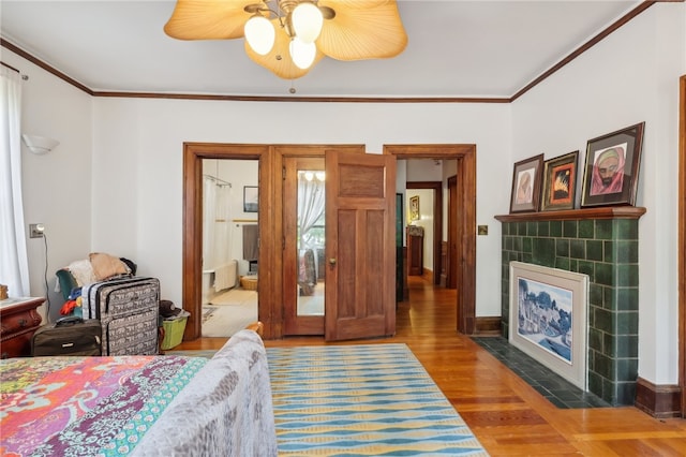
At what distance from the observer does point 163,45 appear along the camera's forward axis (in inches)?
106

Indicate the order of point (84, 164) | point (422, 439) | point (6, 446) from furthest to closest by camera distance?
point (84, 164) > point (422, 439) > point (6, 446)

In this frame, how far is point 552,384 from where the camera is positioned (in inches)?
103

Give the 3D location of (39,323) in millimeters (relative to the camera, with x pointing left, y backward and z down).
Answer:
(2105, -2328, 657)

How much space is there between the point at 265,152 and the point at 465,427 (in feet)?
10.1

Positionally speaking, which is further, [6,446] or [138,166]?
[138,166]

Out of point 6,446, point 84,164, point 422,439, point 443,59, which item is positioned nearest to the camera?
point 6,446

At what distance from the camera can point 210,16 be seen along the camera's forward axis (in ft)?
5.32

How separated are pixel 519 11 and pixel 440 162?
488 cm

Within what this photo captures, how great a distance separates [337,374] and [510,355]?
5.60 ft

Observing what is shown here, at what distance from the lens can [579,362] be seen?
254cm

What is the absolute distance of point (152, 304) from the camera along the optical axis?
305 cm

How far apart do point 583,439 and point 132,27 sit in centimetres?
399

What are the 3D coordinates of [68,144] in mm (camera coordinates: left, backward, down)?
(2658, -3250, -814)

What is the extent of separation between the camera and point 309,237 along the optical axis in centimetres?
381

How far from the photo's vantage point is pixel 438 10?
88.1 inches

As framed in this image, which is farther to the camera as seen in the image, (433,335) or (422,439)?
(433,335)

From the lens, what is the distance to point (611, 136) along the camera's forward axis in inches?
95.3

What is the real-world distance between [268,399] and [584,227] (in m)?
2.52

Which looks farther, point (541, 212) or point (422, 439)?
point (541, 212)

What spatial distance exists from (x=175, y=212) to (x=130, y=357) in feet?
8.33

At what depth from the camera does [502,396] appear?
7.91ft

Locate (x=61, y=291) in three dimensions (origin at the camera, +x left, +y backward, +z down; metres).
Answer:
(2.44, -2.91, 0.54)
